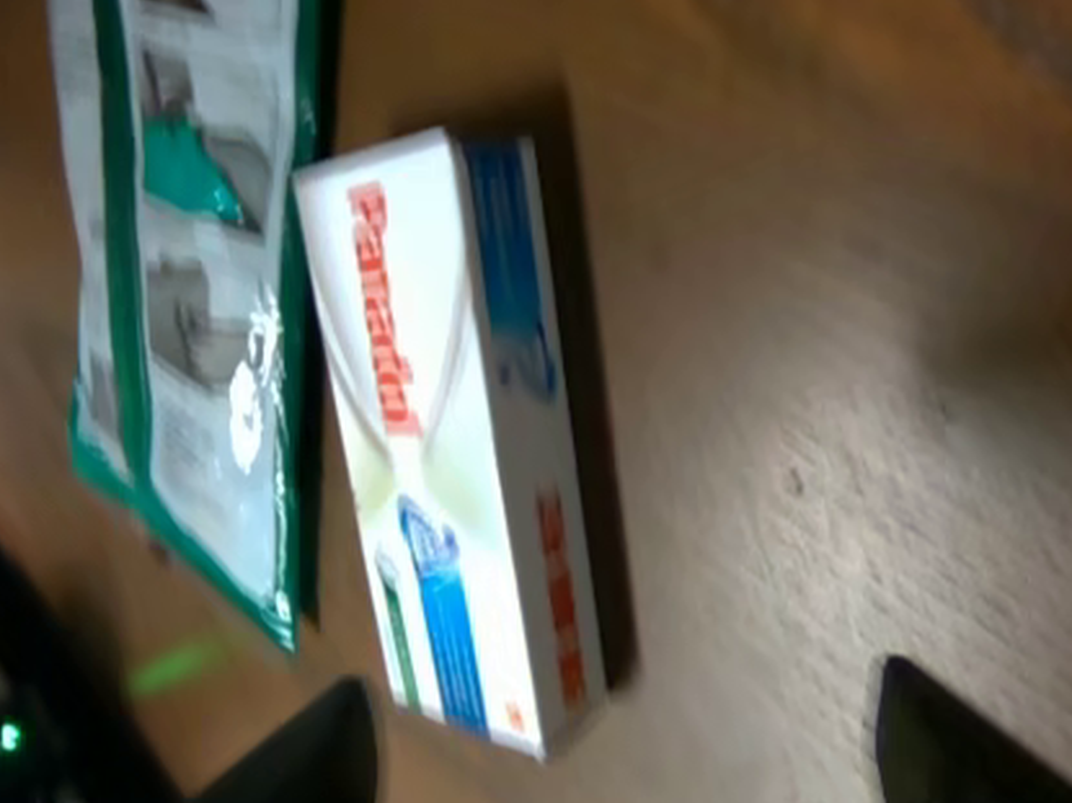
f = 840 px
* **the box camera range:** 15.0 cm
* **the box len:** 12.0 cm
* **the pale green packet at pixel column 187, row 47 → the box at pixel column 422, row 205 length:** 9.7 cm
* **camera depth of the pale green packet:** 19.8 cm
